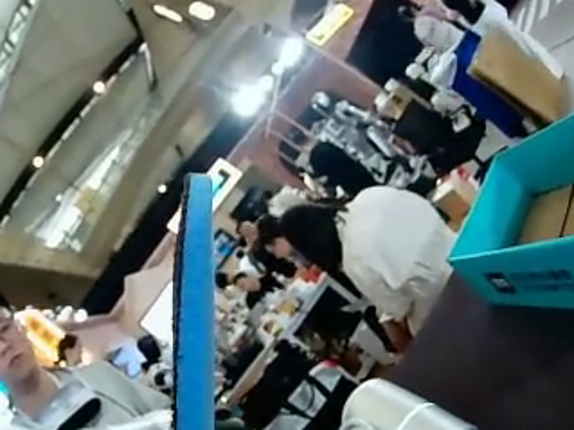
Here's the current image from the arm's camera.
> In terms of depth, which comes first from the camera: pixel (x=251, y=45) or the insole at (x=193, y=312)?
the insole at (x=193, y=312)
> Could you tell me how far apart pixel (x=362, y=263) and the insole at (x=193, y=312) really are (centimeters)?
116.8 cm
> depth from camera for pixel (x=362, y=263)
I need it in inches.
47.8 in
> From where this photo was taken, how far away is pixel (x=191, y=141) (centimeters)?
703.7 cm
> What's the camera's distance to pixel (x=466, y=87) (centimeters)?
279.9 cm
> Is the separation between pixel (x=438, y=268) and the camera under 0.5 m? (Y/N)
N
